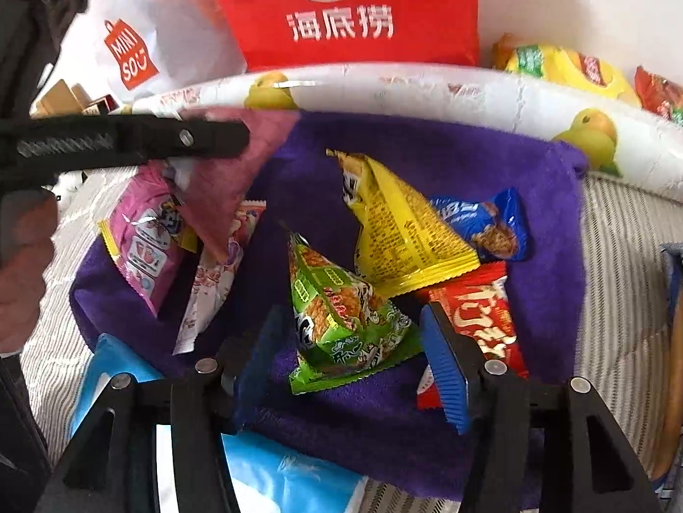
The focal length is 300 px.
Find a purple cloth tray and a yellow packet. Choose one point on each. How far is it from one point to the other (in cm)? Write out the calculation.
Purple cloth tray: pixel (368, 427), depth ≈ 12.4 cm
Yellow packet: pixel (406, 251), depth ≈ 14.2 cm
Difference in the image plane ≈ 8.7 cm
Depth difference = 14.2 - 12.4 = 1.8 cm
Distance = √(difference in the image plane² + depth difference²) = √(8.7² + 1.8²) = 8.9 cm
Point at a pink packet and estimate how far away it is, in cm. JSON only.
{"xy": [214, 276], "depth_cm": 16.3}
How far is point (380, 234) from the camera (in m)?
0.143
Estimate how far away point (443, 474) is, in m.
0.086
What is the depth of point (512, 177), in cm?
17.9
